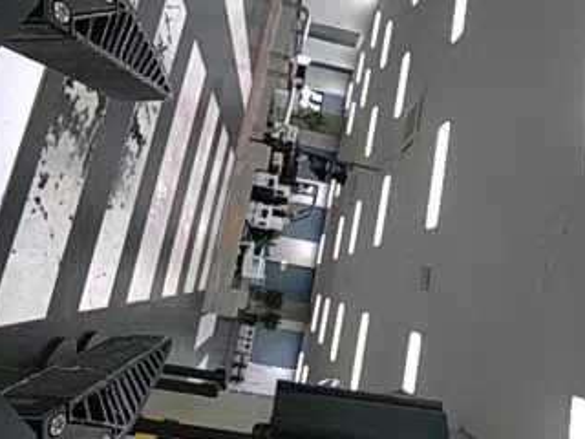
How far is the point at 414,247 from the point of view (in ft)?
15.70

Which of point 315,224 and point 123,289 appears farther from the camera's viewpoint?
point 315,224

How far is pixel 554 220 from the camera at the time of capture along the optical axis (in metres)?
2.35

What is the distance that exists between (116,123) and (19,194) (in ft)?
2.73

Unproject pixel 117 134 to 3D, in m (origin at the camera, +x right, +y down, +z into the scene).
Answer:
(-1.031, -0.506, 2.410)

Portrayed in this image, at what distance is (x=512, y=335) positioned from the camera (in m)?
2.56

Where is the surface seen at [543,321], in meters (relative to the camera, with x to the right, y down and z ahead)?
(1.516, 0.614, 2.278)

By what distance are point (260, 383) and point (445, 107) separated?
37.321 feet

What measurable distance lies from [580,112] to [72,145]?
9.359 feet

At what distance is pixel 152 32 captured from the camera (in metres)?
2.58

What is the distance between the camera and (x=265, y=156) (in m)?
6.88

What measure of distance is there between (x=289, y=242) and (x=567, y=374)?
11.57m

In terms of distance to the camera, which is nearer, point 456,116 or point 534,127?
point 534,127

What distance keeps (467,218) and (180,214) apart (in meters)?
2.78

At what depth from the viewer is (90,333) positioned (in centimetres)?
255.0

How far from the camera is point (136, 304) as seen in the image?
3273mm

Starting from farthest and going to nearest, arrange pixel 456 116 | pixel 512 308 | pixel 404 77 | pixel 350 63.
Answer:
pixel 350 63
pixel 404 77
pixel 456 116
pixel 512 308

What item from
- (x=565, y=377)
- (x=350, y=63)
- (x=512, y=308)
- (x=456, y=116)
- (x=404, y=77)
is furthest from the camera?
(x=350, y=63)

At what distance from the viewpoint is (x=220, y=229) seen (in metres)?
6.51

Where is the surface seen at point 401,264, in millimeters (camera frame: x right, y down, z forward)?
(1440, 592, 5142)

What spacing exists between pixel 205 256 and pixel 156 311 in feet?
6.19

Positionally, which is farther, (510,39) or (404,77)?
(404,77)

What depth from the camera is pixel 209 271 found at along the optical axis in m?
6.32
